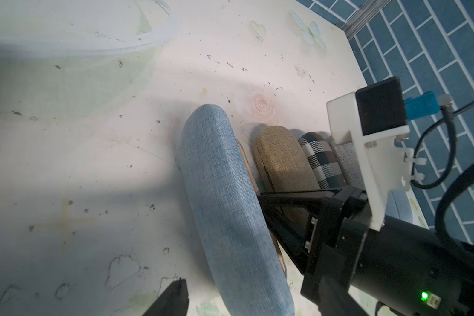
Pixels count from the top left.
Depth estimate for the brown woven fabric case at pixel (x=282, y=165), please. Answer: Around 22.4 centimeters.
